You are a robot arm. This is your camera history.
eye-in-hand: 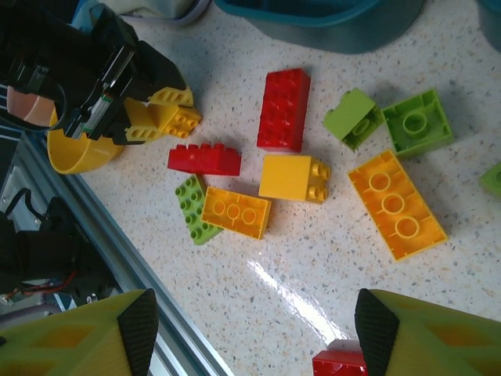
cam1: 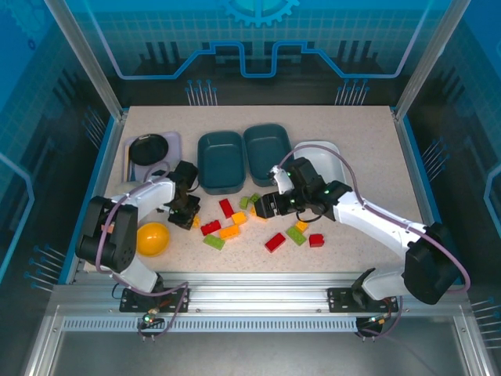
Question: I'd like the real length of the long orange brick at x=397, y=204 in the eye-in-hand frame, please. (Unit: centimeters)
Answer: 6.1 cm

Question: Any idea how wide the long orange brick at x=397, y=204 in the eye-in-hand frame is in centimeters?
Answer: 3.1 cm

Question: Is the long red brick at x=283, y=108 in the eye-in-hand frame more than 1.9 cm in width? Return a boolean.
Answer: True

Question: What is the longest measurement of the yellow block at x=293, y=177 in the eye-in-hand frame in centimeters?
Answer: 4.9 cm

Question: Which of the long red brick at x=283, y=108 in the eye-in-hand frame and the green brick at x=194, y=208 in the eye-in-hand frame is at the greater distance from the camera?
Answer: The green brick

